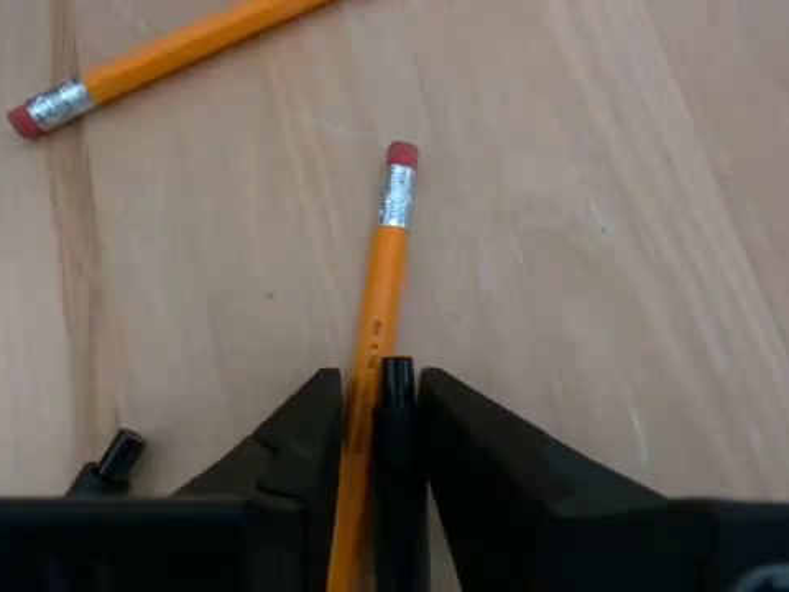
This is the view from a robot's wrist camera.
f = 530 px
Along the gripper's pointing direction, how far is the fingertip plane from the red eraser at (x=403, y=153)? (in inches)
~0.8 in
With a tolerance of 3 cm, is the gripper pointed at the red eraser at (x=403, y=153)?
no
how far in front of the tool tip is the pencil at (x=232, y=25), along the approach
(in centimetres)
~3.9 cm
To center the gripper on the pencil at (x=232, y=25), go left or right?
left
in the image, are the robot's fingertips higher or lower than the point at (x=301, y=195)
lower
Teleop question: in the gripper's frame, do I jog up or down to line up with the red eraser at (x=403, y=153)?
up
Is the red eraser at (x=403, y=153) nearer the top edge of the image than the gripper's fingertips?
yes
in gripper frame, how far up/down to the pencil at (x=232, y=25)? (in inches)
up: 2.8 in
